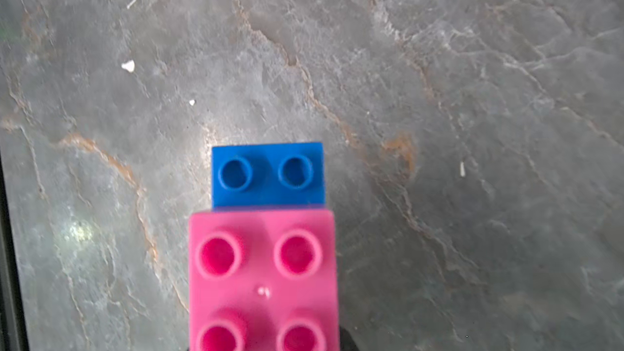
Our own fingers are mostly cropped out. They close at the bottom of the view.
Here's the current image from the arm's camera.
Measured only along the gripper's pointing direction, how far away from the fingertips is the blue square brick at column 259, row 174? 1.6 centimetres
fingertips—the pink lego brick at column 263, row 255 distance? 4.0 centimetres
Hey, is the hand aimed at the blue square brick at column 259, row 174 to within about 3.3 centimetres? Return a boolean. False
